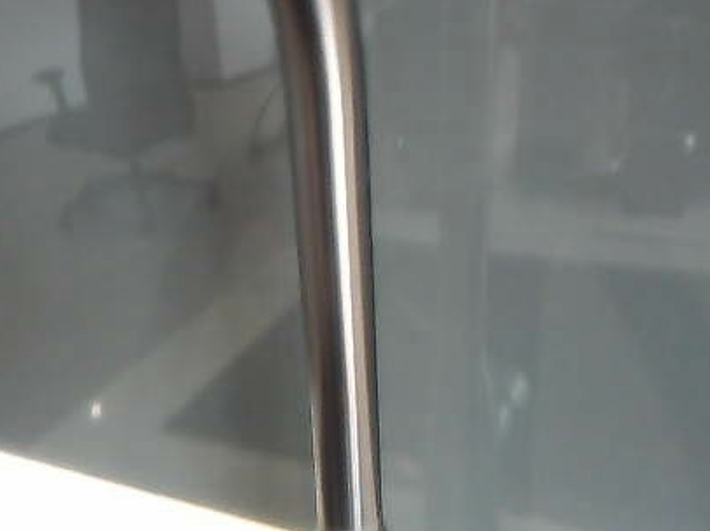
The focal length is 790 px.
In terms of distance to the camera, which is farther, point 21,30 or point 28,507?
point 28,507

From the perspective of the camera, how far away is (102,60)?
34.1cm

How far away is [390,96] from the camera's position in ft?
0.967

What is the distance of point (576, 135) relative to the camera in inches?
10.86

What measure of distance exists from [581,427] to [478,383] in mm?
44

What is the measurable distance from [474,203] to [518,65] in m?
0.053

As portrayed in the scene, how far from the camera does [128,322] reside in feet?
1.297

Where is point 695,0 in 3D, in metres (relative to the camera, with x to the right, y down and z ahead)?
(0.104, -0.081, 0.246)

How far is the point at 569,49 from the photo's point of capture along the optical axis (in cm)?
26.6

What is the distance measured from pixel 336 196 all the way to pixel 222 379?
0.604ft

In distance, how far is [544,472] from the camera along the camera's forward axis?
0.333m

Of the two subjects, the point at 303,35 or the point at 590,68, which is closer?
the point at 303,35

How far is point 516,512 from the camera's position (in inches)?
13.63

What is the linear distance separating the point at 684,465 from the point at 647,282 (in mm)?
78

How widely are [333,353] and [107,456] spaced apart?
243 millimetres

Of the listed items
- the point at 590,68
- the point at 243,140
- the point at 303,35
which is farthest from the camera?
the point at 243,140

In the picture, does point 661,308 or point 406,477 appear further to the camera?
point 406,477

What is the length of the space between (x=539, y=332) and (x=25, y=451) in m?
0.322

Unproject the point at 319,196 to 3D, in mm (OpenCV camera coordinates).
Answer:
(-10, -20, 227)

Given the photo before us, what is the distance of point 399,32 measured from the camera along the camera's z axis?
285mm

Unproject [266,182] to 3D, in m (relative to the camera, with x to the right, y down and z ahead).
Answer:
(-0.037, -0.034, 0.331)

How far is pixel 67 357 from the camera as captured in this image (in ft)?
1.389

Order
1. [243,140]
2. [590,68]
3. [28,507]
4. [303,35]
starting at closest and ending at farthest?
[303,35]
[590,68]
[243,140]
[28,507]
